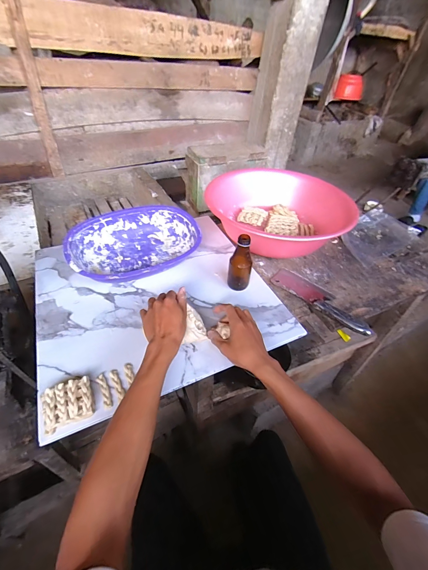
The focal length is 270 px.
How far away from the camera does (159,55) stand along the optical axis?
144.8 centimetres

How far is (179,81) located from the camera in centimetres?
157.8

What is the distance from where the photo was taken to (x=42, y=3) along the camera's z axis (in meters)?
1.120

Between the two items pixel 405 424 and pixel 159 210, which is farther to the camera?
pixel 405 424

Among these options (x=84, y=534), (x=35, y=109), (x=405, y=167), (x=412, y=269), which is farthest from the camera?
(x=35, y=109)

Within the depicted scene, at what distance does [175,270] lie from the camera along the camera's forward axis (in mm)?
662

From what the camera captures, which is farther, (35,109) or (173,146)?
(173,146)

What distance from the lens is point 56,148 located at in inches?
57.11

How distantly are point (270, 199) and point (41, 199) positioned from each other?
1.295 m

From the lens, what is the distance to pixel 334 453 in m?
0.367

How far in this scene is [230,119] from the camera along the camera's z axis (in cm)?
192.6

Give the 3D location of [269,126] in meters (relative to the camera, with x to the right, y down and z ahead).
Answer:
(0.382, -1.097, 1.856)

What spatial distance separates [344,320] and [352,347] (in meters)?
0.502

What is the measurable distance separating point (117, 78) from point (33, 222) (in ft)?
2.909

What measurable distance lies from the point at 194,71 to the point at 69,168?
3.055ft

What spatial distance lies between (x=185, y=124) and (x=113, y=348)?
5.668 feet

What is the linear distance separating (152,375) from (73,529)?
17.4 centimetres

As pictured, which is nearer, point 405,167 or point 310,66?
point 405,167

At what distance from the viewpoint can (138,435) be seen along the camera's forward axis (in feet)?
1.089

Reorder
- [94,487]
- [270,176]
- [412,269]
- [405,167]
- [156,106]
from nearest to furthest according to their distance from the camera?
[94,487]
[405,167]
[412,269]
[270,176]
[156,106]

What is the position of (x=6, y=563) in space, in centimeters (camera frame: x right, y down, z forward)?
(-61.4, 82.3, 79.5)

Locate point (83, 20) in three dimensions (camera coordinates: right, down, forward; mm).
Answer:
(-590, -1196, 1217)

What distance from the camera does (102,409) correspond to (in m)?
0.425
